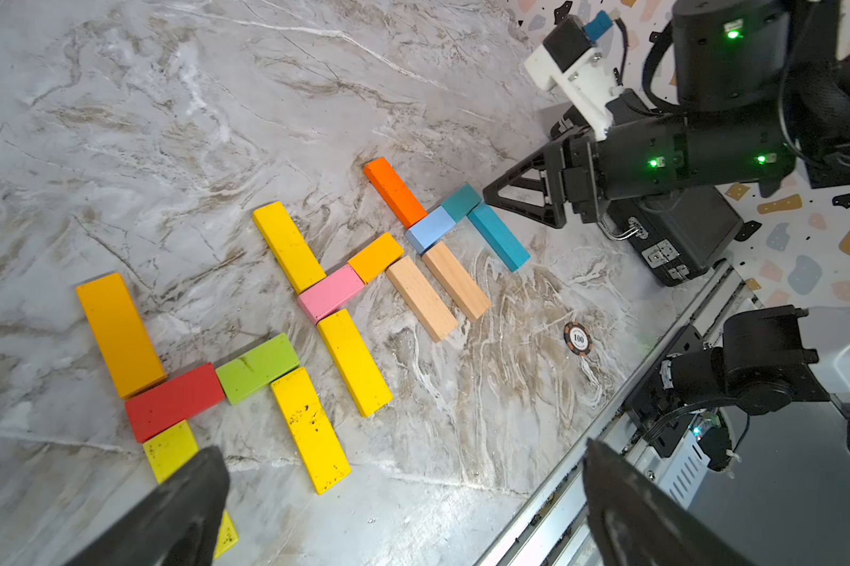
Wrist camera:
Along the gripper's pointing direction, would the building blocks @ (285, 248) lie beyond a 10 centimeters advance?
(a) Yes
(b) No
(a)
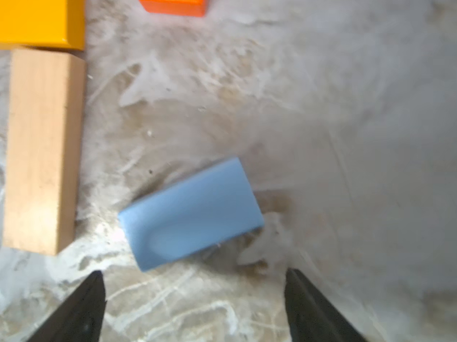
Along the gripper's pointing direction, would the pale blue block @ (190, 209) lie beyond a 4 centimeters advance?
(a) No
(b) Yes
(a)
